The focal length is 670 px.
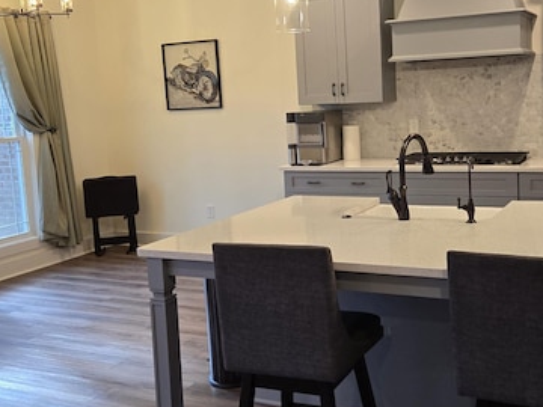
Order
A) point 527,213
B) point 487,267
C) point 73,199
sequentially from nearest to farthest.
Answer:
point 487,267 → point 527,213 → point 73,199

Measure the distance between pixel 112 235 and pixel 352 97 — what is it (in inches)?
116

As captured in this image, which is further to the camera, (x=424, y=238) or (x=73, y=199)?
(x=73, y=199)

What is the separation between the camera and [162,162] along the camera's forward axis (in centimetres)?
652

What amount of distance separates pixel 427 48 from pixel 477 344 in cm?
316

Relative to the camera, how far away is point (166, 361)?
2.55 m

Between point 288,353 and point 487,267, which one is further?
point 288,353

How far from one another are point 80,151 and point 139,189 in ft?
2.18

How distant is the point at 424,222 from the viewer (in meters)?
2.67

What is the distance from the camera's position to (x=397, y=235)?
243 cm

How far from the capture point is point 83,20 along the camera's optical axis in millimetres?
6369

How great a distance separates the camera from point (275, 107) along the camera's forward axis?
19.0 feet

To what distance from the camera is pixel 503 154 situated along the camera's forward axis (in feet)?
15.5

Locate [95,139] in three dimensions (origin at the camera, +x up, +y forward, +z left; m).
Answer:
(0.62, 6.57, 1.67)

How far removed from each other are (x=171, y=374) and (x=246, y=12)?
396 cm

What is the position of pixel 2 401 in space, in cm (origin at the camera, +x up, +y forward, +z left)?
(-94, 341, 128)

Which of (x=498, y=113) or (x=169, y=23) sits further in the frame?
(x=169, y=23)

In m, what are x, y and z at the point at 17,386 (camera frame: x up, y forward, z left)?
(-0.92, 3.58, 1.27)

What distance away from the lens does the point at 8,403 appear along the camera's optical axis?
3.39m

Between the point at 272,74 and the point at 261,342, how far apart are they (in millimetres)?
3906

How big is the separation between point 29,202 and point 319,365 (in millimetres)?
4558

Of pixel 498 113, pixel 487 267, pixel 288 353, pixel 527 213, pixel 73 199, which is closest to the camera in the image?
pixel 487 267

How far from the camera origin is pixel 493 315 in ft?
6.02
